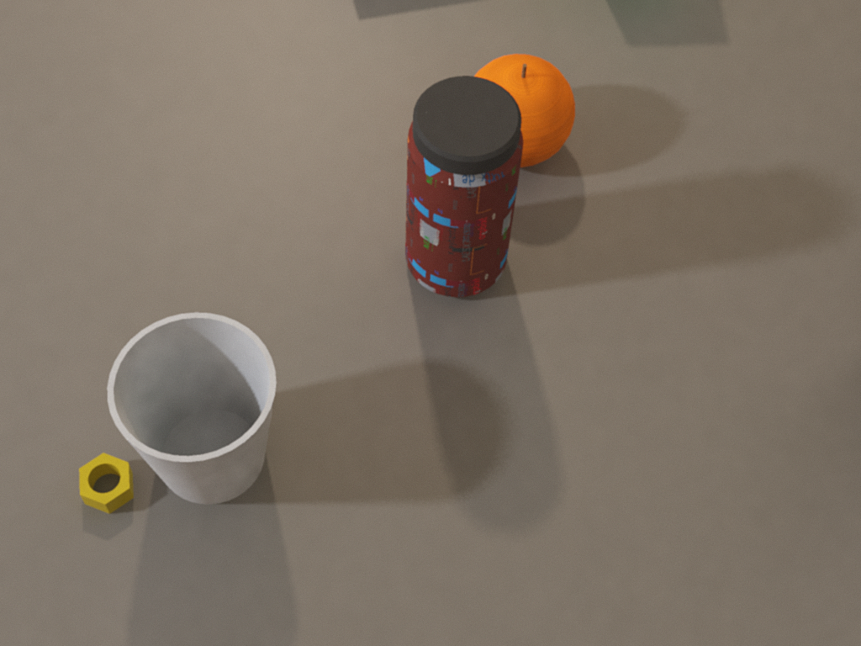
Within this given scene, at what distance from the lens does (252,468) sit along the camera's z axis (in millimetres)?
684

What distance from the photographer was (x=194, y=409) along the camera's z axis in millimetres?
722

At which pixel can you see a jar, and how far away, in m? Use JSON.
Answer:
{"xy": [462, 184], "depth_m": 0.670}

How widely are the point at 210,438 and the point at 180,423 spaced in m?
0.02

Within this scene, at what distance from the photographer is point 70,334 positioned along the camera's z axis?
75.2cm

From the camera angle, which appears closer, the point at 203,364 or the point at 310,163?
the point at 203,364

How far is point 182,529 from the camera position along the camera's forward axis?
0.70 metres

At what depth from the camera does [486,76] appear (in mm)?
781

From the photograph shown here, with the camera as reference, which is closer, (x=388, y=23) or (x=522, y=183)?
(x=522, y=183)

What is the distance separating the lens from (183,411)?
719 millimetres

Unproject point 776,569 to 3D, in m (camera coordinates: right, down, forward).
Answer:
(0.182, 0.129, 0.694)

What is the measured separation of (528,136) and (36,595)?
372mm

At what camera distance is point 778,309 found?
2.536ft

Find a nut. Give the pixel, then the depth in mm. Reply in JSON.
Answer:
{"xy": [99, 470], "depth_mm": 703}

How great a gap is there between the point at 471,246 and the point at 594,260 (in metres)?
0.10

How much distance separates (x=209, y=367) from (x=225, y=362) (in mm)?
11

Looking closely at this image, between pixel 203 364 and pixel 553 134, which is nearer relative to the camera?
pixel 203 364

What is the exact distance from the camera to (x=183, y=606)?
67.5 centimetres

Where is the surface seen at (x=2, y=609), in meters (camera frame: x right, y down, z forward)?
(-0.218, 0.146, 0.672)
